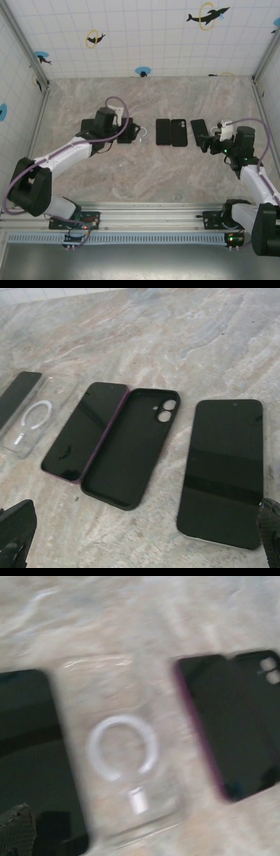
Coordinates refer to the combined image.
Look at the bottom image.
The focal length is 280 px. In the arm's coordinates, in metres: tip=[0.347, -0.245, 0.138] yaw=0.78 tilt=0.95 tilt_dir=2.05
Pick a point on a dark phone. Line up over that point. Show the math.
Dark phone: at (14, 757)
Spot straight below the gripper: (100, 832)
Offset right in the picture ≈ -0.066 m
Offset up in the picture ≈ 0.048 m
Picture right, in the arm's axes = (cos(yaw), sin(yaw)) = (cos(0.78), sin(0.78)) = (0.711, 0.703)
Picture up, in the arm's axes = (-sin(yaw), cos(yaw)) = (-0.703, 0.711)
Move = offset right × picture right + offset up × picture up = -0.066 × (0.711, 0.703) + 0.048 × (-0.703, 0.711) = (-0.081, -0.012) m
Target = tip + move = (0.347, -0.245) + (-0.081, -0.012) = (0.266, -0.257) m
Length of the move = √((-0.081)² + (-0.012)²) = 0.082 m
Lined up before the move (within 0.02 m)? 0.082 ≥ 0.02, so no
